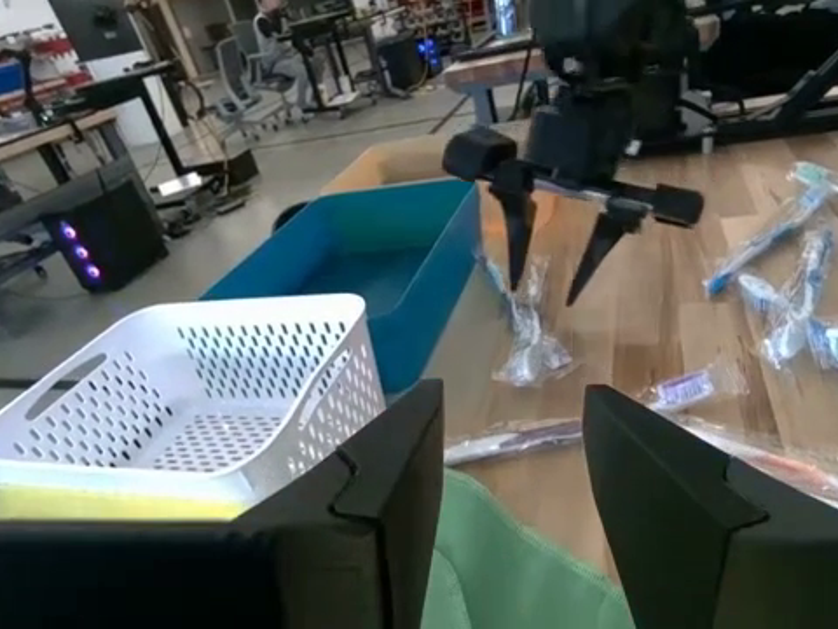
Straight-line range from the fingertips to the green cloth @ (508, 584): 179 mm.
The lateral correction needed for the white basket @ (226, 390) is to the left.
The remaining forward travel before the fingers are even with the white basket is 277 mm.
